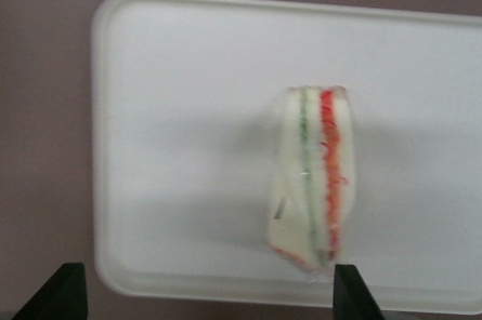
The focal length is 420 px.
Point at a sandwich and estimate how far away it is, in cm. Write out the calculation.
Position in the image: (312, 184)
Edges: (301, 268), (328, 88)
Size in pixels = sqrt((328 - 301)^2 + (268 - 88)^2) = 182 px
Actual size: about 14.7 cm
Depth = focal length * actual size / size in pixels = 420 * 14.7 / 182 = 33.9 cm
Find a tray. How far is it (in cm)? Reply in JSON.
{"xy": [177, 141], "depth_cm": 35.9}
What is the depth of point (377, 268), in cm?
38.5
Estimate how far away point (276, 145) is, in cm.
36.0
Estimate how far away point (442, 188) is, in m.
0.368
